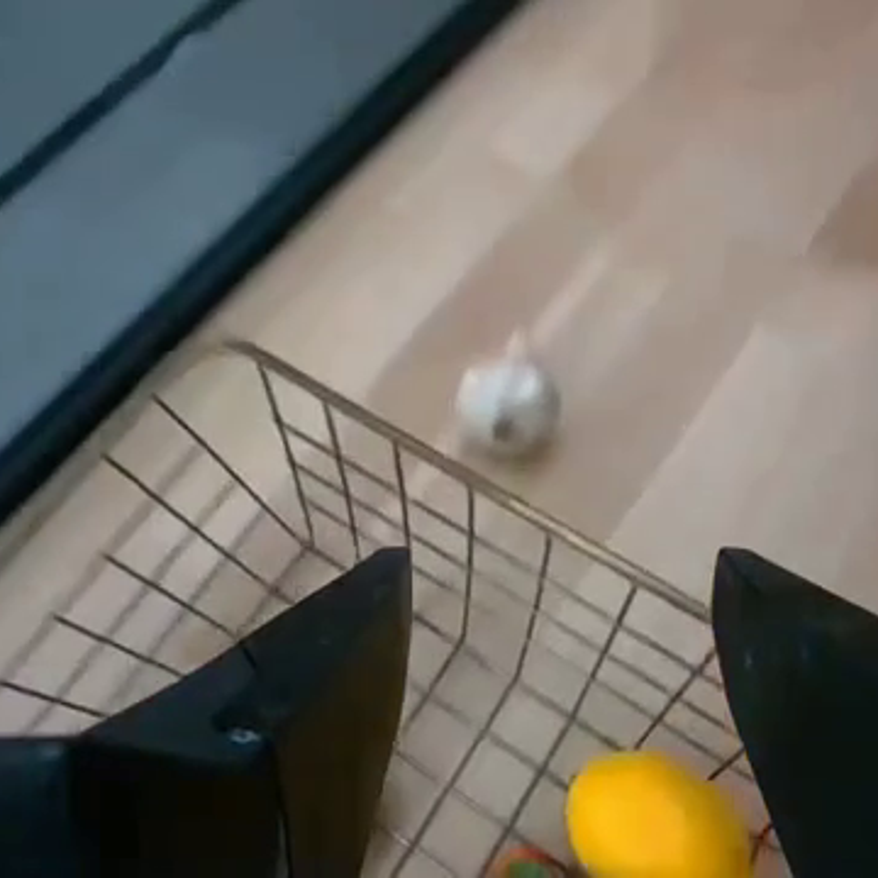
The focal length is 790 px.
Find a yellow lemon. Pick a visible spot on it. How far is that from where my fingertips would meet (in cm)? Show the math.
Where the fingertips would meet: pixel (570, 586), depth ≈ 11.0 cm
Yellow lemon: pixel (654, 828), depth ≈ 26.1 cm
Forward = object depth − fingertip depth = 26.1 − 11.0 = 15.1 cm
Right of the fingertips ≈ 4.2 cm
Down from the fingertips ≈ 10.7 cm
Straight-line distance = √(forward² + right² + down²) = √(15.1² + 4.2² + 10.7²) = 19.0 cm
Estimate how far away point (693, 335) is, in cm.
39.5
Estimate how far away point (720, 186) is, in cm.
43.4
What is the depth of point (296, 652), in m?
0.07
